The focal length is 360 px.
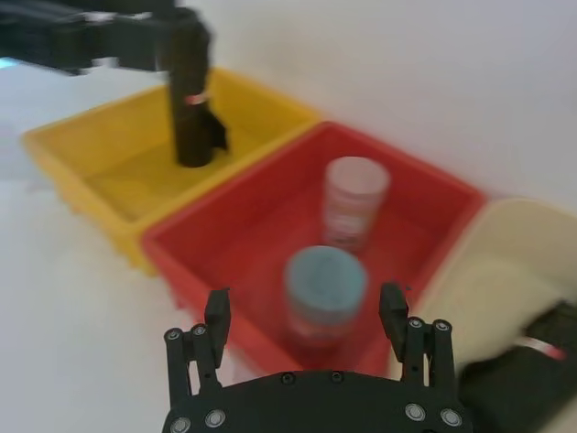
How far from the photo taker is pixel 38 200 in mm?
359

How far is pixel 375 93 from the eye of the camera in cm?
36.6

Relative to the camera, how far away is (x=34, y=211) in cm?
34.9

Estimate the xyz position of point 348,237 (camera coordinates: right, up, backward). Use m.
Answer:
(0.054, -0.019, -0.323)

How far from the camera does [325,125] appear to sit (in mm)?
378

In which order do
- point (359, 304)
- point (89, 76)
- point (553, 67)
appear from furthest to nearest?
point (89, 76) > point (553, 67) > point (359, 304)

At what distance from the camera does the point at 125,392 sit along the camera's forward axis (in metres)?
0.25

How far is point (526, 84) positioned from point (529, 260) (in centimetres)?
15.8

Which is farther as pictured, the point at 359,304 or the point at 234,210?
the point at 234,210

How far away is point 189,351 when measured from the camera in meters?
0.14

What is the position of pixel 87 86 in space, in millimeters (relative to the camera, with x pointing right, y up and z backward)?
(-296, 192, -527)

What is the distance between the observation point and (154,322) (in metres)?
0.28

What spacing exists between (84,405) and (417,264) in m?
0.29

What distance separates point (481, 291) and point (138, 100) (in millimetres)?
397

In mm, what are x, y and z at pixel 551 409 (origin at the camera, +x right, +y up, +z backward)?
(166, -122, -224)

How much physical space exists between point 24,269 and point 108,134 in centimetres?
15.8

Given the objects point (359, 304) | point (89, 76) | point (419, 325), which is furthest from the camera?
point (89, 76)

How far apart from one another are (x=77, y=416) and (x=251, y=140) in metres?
0.33

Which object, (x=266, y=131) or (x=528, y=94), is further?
(x=266, y=131)

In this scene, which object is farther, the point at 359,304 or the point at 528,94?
the point at 528,94

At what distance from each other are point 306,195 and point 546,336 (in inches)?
9.56

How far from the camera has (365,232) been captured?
0.33 metres

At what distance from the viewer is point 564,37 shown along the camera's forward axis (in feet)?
0.81
